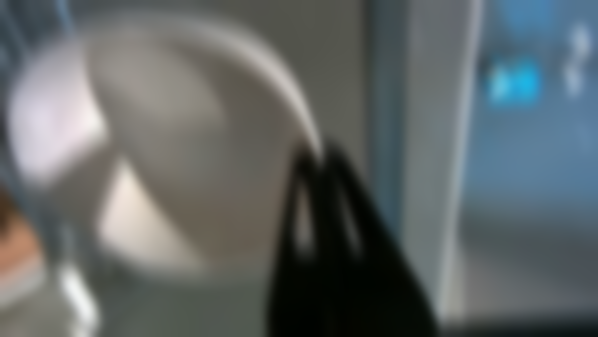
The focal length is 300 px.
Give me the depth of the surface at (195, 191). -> 185 millimetres
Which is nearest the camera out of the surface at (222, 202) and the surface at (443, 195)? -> The surface at (222, 202)
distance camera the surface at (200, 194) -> 186 millimetres
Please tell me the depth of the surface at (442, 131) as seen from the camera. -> 233 millimetres
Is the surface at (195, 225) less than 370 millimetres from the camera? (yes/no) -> Yes
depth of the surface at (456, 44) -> 205 millimetres
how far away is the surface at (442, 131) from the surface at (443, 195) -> 57 millimetres
